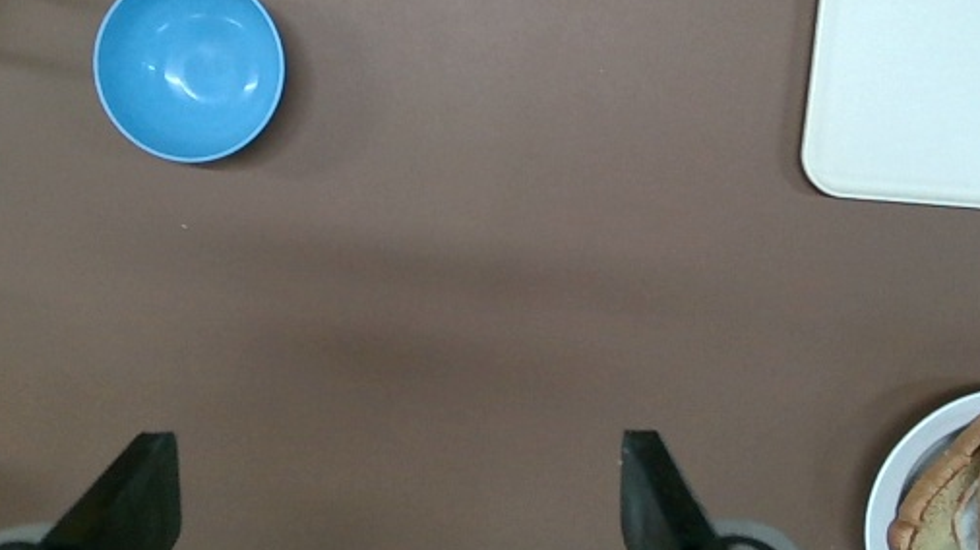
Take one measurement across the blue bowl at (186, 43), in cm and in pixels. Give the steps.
Actual size ≈ 13.1 cm
Opposite edges: (93, 65), (283, 65)
Apparent size = 283 - 93 = 190 px
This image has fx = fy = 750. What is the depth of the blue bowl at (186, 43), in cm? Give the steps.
Distance = focal length × actual size / apparent size = 750 × 13.1 / 190 = 51.7 cm
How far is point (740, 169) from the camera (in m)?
0.575
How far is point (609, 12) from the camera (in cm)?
56.8
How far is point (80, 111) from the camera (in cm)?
57.5
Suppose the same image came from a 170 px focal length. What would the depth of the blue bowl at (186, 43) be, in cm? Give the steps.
Distance = focal length × actual size / apparent size = 170 × 13.1 / 190 = 11.7 cm
